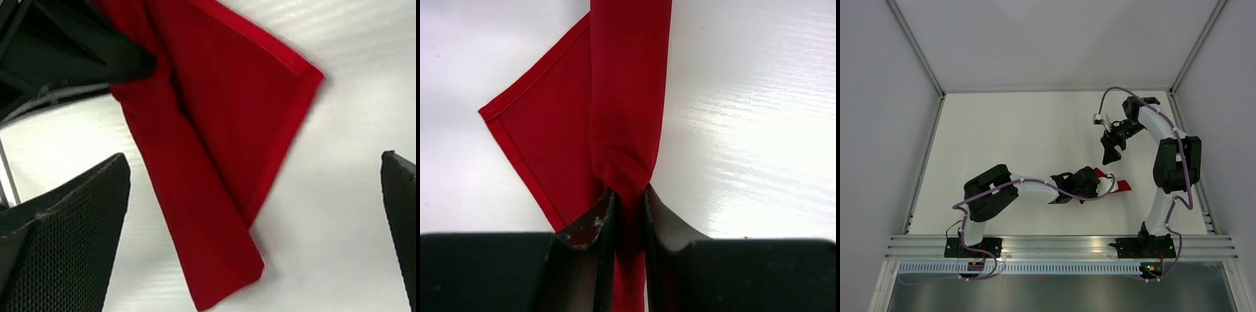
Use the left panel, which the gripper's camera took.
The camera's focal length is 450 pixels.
For the fingertips to be even with the napkin at pixel 204,106, the arm must advance 9 cm.
Measured against the claw, the napkin at pixel 204,106 lies left.
